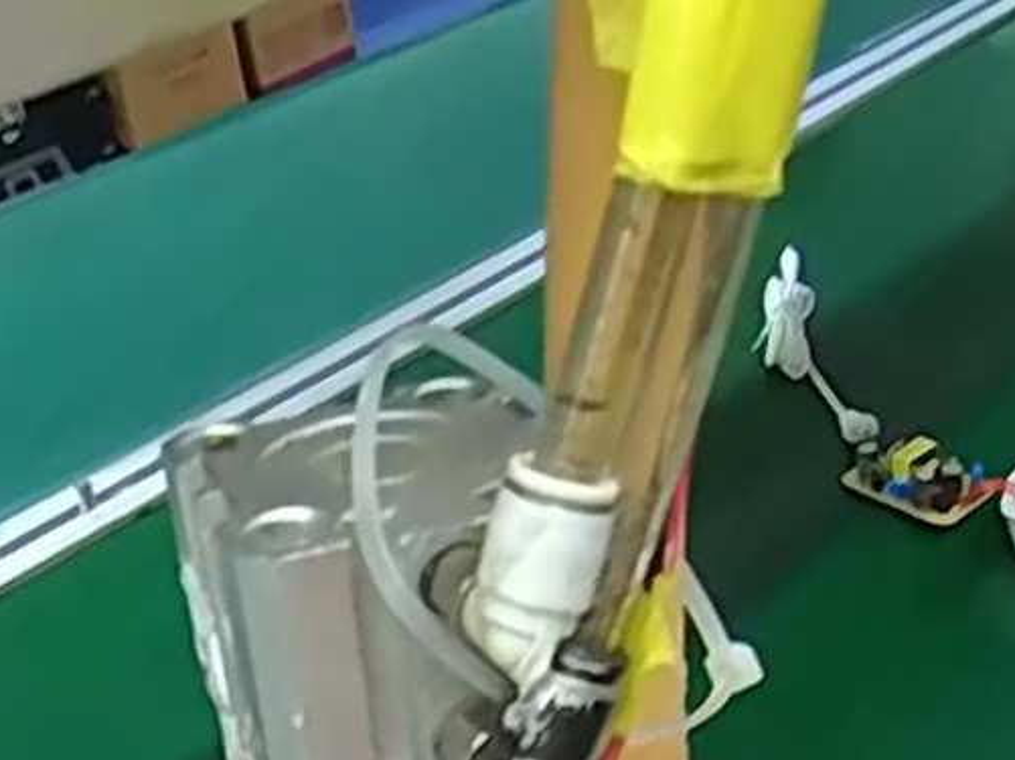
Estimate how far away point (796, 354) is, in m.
0.721
